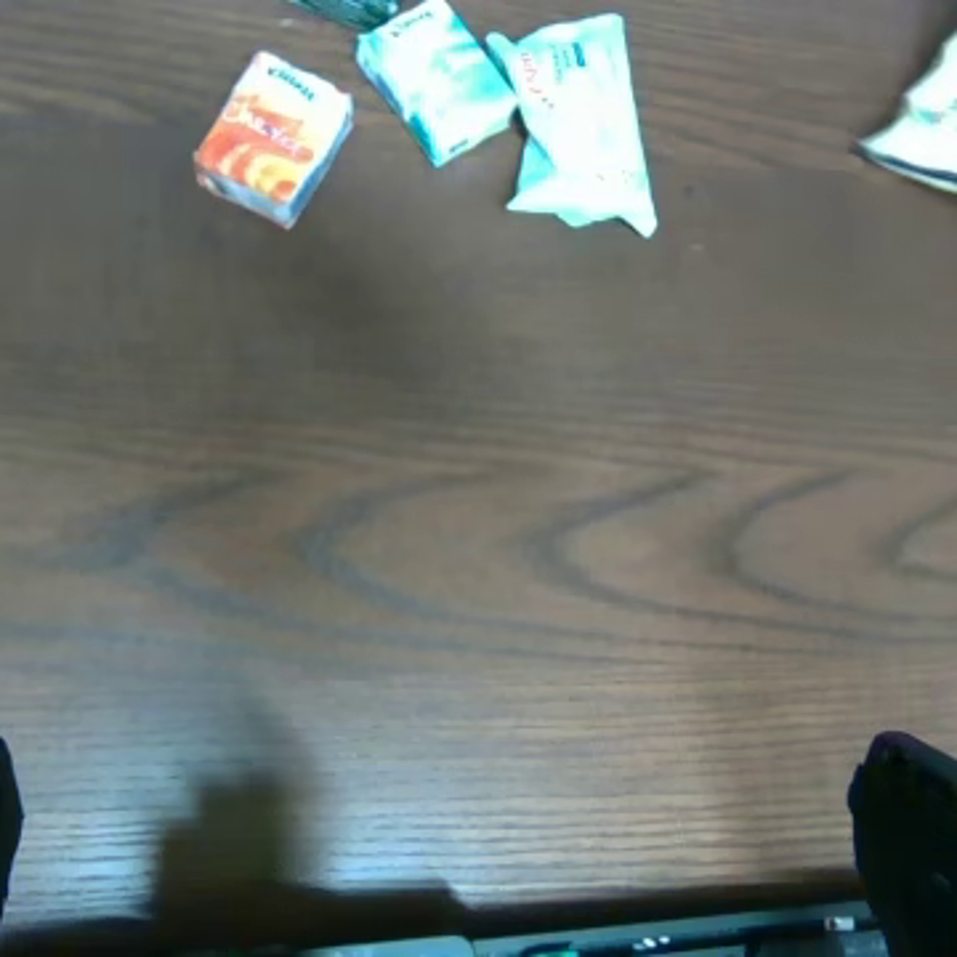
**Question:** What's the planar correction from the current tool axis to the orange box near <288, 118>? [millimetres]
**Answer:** It's 67 mm to the left and 46 mm up in the gripper's frame.

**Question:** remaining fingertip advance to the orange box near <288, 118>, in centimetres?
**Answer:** 38.5 cm.

